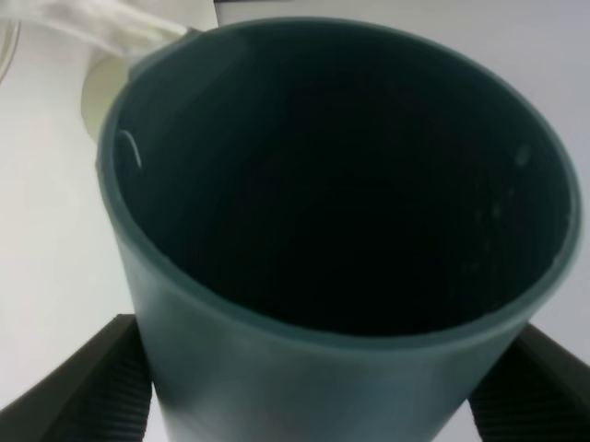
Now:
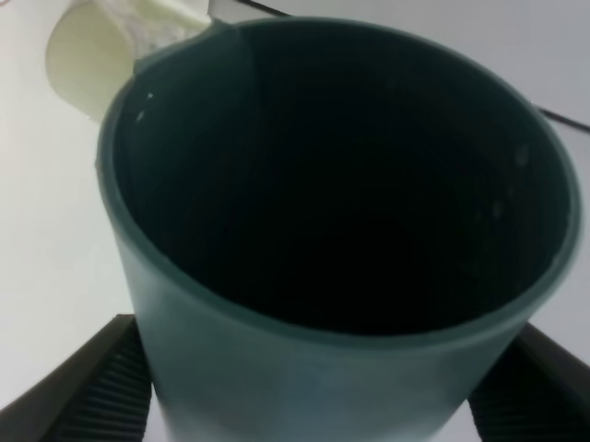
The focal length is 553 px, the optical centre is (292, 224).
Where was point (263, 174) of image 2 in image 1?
[265, 174]
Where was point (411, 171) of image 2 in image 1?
[400, 121]
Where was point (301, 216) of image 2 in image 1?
[322, 199]
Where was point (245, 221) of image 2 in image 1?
[269, 222]
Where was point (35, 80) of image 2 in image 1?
[78, 151]
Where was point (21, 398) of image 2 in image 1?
on the gripper
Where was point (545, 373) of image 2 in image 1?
on the gripper
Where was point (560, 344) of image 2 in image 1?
on the gripper
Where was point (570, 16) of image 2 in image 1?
out of view
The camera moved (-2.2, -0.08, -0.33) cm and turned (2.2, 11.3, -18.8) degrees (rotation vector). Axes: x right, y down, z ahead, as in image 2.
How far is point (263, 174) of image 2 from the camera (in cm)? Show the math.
Match in image 1: (265, 174)
Lens distortion: small
With the camera's turn undone = (265, 174) rotated by (-2.2, -11.3, 18.8) degrees = (170, 170)
Disparity in x = 170 - 263 = -93 px
Pixels from centre = 170 - 292 = -122 px
Depth = (focal length × move right - pixels from centre × move ahead) / disparity = (553 × (-2.2) - (-122) × (-0.33)) / (-93) = (-1216.6 - 40.26) / (-93) = -1256.86 / (-93) = 13.5 cm
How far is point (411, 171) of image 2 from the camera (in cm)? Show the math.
Match in image 1: (400, 121)
Lens distortion: small
With the camera's turn undone = (400, 121) rotated by (-2.2, -11.3, 18.8) degrees = (314, 166)
Disparity in x = 314 - 411 = -97 px
Pixels from centre = 314 - 292 = 22 px
Depth = (focal length × move right - pixels from centre × move ahead) / disparity = (553 × (-2.2) - 22 × (-0.33)) / (-97) = (-1216.6 - (-7.26)) / (-97) = -1209.34 / (-97) = 12.5 cm
